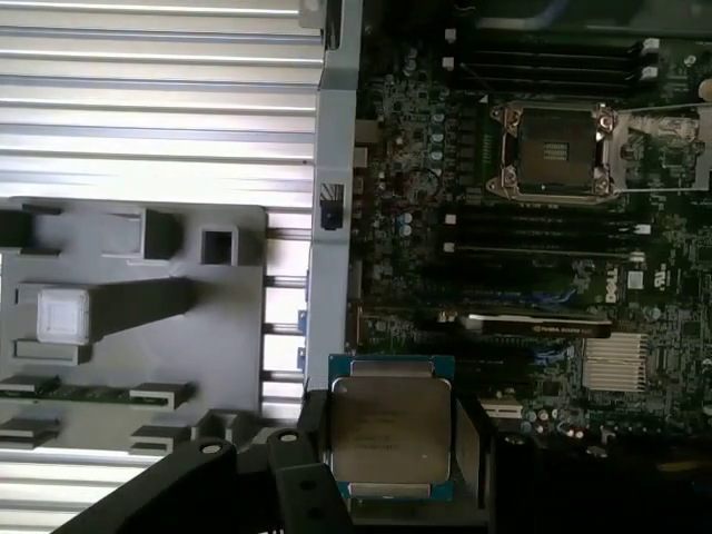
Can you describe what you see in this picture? A black gripper holds a computer processor above an open computer case, with a green motherboard on the right, an empty processor socket near the top, and a grey tray of parts on the left over a ribbed metal surface.
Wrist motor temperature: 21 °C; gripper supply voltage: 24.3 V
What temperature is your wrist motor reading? The wrist motor is reading 21 °C.
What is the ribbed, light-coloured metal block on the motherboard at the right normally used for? Drawing heat away from a chip.
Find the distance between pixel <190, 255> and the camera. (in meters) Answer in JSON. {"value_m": 0.359}
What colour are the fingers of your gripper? The gripper fingers are black.
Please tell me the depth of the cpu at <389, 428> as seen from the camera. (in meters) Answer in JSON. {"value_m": 0.155}
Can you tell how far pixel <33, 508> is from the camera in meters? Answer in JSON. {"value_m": 0.376}
